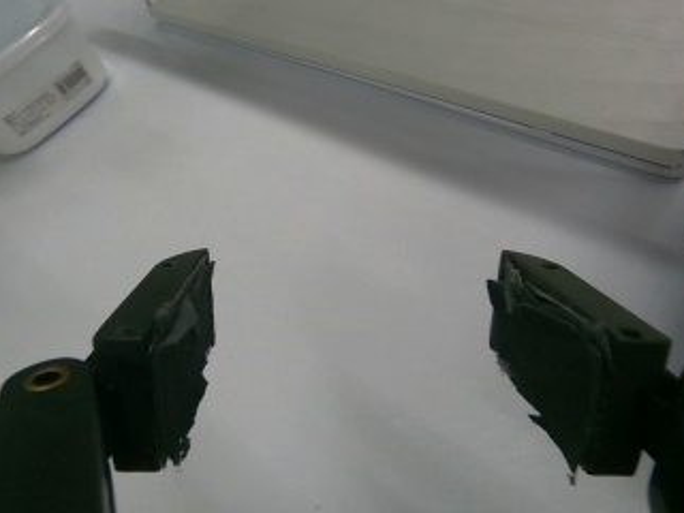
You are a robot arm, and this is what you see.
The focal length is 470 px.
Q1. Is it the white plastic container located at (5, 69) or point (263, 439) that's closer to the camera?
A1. point (263, 439)

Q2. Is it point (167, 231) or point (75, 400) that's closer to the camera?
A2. point (75, 400)

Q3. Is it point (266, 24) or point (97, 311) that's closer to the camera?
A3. point (97, 311)

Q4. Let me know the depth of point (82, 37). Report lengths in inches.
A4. 12.6

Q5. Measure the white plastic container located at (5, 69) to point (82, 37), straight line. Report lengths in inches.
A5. 2.3

